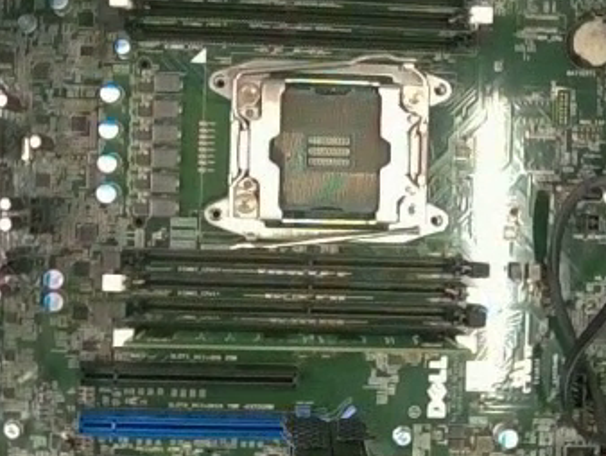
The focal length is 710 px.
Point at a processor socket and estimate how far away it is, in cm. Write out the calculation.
Pixel: (327, 137)
Endpoints: (230, 146), (427, 152)
Span in pixels = √((427 - 230)² + (152 - 146)²) = 197 px
Actual span ≈ 8.5 cm
Distance = focal length × actual span / span in pixels = 710 × 8.5 / 197 = 30.6 cm
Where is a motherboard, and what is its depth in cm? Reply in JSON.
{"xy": [264, 169], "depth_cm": 29.9}
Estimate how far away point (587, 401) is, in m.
0.307
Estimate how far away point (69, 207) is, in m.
0.303
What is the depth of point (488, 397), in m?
0.310
